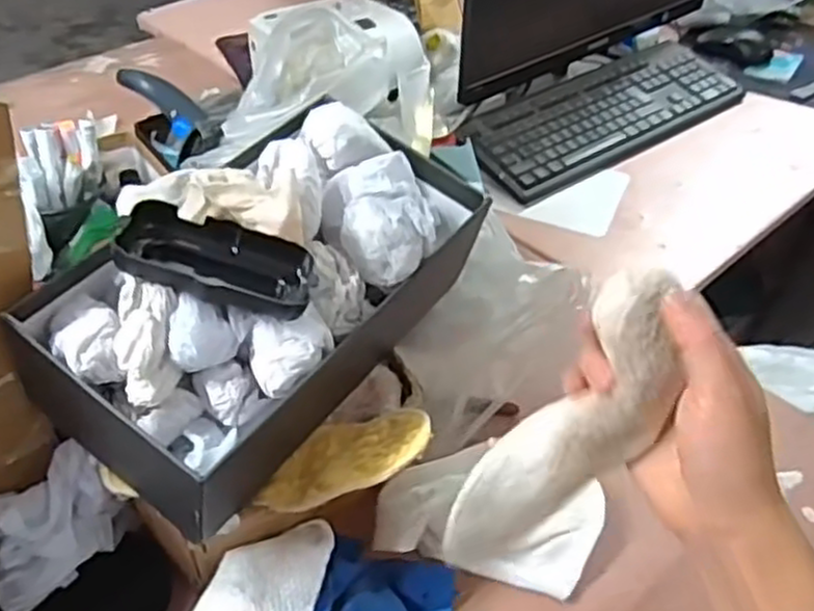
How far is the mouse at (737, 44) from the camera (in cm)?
118.0
